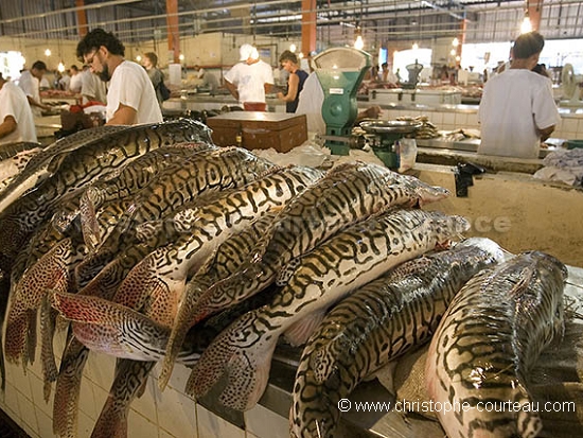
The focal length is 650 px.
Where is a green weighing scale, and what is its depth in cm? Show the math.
Pixel: (340, 92)
Edge pixels: (337, 154), (342, 47)
Apparent size = sqrt((342 - 337)^2 + (154 - 47)^2) = 107 px
Physical size ≈ 63.0 cm
Distance = focal length * physical size / apparent size = 650 * 63.0 / 107 = 382.7 cm
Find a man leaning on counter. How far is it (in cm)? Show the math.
Pixel: (517, 105)
Edge pixels: (508, 156), (532, 32)
Apparent size = sqrt((532 - 508)^2 + (156 - 32)^2) = 126 px
Physical size ≈ 73.0 cm
Distance = focal length * physical size / apparent size = 650 * 73.0 / 126 = 376.6 cm
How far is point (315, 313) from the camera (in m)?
1.775
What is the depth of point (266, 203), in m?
1.924
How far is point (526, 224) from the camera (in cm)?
324.8
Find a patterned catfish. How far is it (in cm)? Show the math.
Pixel: (315, 297)
Edge pixels: (190, 392), (438, 212)
Apparent size = sqrt((438 - 190)^2 + (392 - 212)^2) = 306 px
Physical size ≈ 83.1 cm
Distance = focal length * physical size / apparent size = 650 * 83.1 / 306 = 176.5 cm
